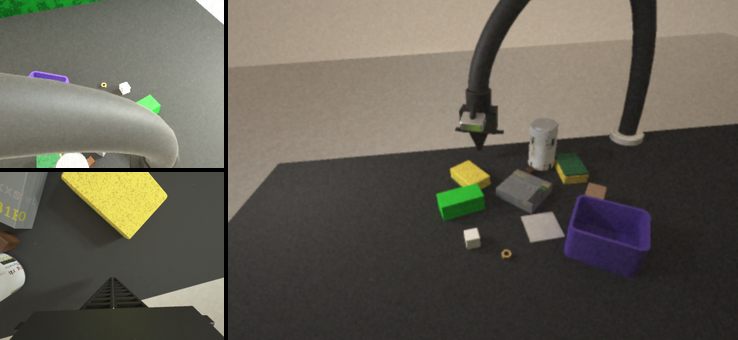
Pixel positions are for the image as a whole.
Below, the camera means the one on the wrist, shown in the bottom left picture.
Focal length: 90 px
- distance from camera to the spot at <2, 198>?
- 9.4 cm from the camera.
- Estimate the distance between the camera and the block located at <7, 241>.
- The depth is 11.5 cm.
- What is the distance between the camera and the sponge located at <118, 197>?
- It's 9.1 cm away.
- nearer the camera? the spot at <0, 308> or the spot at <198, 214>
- Looks like the spot at <198, 214>.
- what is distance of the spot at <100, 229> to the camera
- The camera is 13.1 cm from the spot at <100, 229>.
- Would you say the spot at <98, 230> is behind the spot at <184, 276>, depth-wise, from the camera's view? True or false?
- false
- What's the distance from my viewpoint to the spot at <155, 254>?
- 14.4 cm, roughly.
